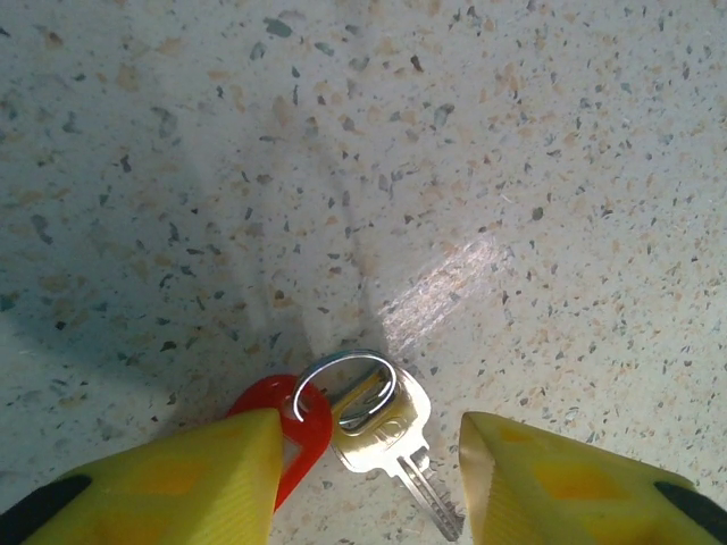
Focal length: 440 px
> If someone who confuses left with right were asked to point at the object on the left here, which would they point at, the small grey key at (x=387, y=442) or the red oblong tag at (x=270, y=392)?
the small grey key
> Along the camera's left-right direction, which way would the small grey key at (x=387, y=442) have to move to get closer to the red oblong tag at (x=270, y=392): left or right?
left
